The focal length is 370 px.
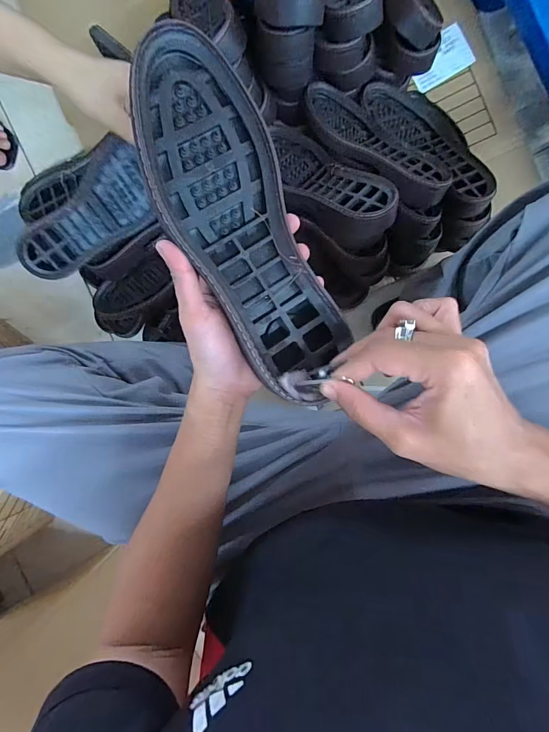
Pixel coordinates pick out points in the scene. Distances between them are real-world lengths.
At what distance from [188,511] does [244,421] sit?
104 millimetres

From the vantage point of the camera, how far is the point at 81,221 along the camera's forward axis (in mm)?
508

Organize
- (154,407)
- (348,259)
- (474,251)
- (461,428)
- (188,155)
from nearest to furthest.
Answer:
1. (461,428)
2. (188,155)
3. (154,407)
4. (474,251)
5. (348,259)

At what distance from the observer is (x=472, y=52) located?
24.97 inches

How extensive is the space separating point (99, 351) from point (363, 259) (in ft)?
1.27

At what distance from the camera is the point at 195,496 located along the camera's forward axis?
0.944 ft

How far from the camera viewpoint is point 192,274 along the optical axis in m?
0.26

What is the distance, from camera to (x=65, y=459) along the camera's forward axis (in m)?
0.36

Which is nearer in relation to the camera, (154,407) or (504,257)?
(504,257)

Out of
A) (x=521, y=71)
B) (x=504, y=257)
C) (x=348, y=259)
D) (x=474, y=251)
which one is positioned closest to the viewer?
(x=504, y=257)

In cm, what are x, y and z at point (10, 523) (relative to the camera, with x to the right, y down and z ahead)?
(-41.4, 24.8, 58.5)

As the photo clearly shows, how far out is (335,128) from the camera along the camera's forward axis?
0.55 metres

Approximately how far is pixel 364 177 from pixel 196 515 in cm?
46.7

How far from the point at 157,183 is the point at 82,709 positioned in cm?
33.1

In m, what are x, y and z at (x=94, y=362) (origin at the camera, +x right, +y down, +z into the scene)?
(-0.191, -0.003, 0.395)

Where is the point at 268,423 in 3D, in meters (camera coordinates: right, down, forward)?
(-0.006, 0.057, 0.366)

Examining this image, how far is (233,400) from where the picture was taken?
29.0 centimetres

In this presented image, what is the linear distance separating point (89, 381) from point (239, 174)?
9.31 inches

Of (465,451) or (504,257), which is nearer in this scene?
(465,451)

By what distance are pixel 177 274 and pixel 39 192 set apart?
0.43 metres

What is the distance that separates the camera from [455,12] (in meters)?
0.64

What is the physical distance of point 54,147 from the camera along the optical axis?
0.77 meters

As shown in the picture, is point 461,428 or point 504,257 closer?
point 461,428
